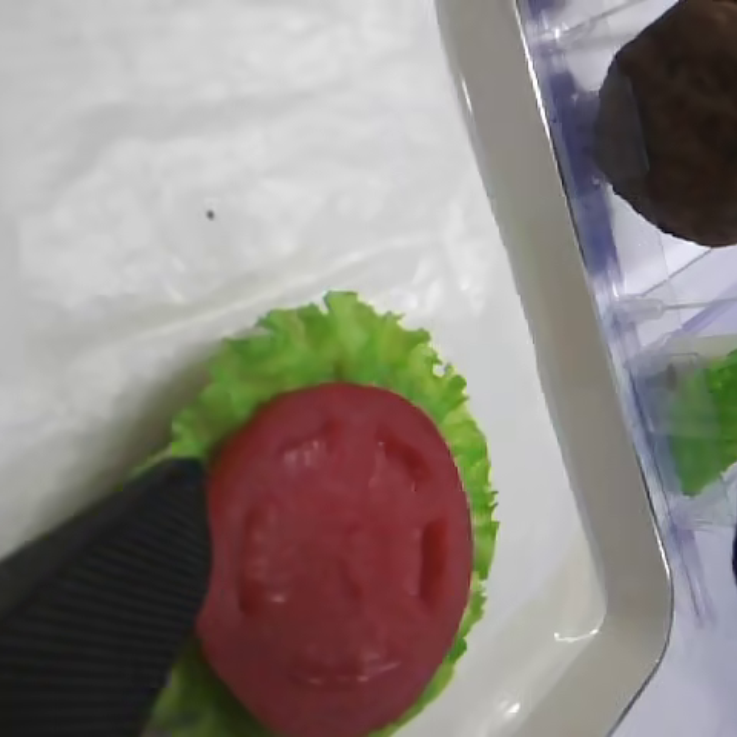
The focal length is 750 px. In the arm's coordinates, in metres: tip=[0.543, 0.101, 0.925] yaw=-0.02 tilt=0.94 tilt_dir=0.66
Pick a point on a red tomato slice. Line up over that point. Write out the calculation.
Red tomato slice: at (335, 553)
Spot straight below the gripper: (252, 495)
Error right in the image ~ 0.023 m
Error up in the image ~ -0.015 m
Image right, in the arm's axes = (cos(yaw), sin(yaw)) = (cos(-0.02), sin(-0.02)) = (1.000, -0.020)
Image up, in the arm's axes = (-sin(yaw), cos(yaw)) = (0.020, 1.000)
Move = error right * image right + error up * image up = 0.023 * (1.000, -0.020) + (-0.015) * (0.020, 1.000) = (0.023, -0.015) m
New position = tip + move = (0.543, 0.101) + (0.023, -0.015) = (0.566, 0.086) m
Distance to move = sqrt(0.023**2 + (-0.015)**2) = 0.027 m
Lined up to begin with (within 0.02 m)? 0.027 >= 0.02, so no
